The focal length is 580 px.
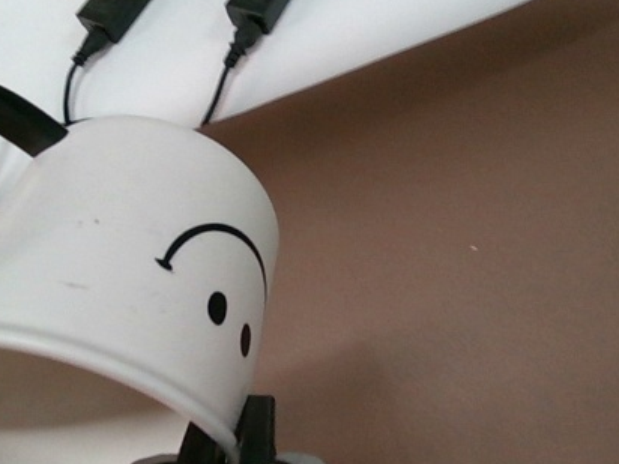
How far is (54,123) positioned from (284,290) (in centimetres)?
32.1

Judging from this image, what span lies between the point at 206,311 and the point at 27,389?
0.076 metres

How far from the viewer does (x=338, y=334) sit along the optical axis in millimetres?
441

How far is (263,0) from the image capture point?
549 mm

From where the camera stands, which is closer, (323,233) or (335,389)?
(335,389)

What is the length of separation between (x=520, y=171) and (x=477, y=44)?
13.1 centimetres

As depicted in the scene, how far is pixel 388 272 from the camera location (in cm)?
45.2

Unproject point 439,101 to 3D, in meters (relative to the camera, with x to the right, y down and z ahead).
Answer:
(0.111, -0.112, 0.503)

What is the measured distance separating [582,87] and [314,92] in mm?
223

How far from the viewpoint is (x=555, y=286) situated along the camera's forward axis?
16.91 inches

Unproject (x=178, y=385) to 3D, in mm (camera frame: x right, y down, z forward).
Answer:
(-28, 33, 125)

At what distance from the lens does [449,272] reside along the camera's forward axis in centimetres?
44.5

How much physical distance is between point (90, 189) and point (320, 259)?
33.4 cm

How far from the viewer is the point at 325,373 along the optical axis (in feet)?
1.415

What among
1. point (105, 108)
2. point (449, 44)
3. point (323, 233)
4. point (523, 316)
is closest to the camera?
point (523, 316)

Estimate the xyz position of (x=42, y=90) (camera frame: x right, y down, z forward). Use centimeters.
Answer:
(-27.9, -14.8, 58.6)

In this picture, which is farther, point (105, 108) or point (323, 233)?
point (105, 108)

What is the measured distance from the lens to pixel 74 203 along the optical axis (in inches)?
5.32

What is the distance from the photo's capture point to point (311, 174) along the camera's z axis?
495 mm

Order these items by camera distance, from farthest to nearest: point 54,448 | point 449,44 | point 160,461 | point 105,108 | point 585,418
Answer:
point 105,108 > point 449,44 > point 585,418 > point 54,448 > point 160,461

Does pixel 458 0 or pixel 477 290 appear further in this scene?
pixel 458 0

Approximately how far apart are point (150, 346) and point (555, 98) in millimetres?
453

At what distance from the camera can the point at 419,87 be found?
0.511 meters
